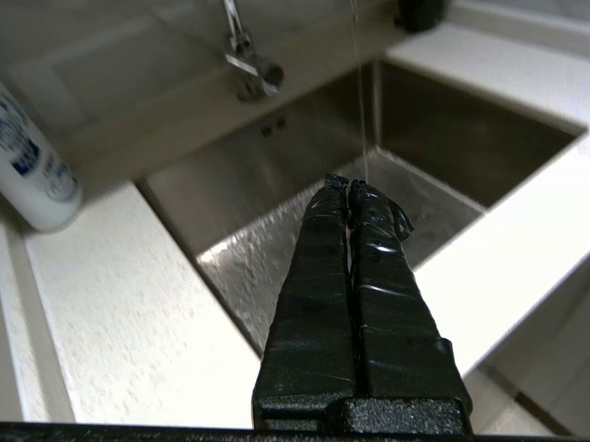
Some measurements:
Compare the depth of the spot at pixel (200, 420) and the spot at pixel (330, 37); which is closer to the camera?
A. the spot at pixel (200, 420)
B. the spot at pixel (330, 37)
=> A
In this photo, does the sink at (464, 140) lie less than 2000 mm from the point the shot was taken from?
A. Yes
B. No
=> A
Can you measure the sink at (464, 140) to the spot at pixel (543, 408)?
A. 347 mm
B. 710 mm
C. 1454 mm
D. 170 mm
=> B
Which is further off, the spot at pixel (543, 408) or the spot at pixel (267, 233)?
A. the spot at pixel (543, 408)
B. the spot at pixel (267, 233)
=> A
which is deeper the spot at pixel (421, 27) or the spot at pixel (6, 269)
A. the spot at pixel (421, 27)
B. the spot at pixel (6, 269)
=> A
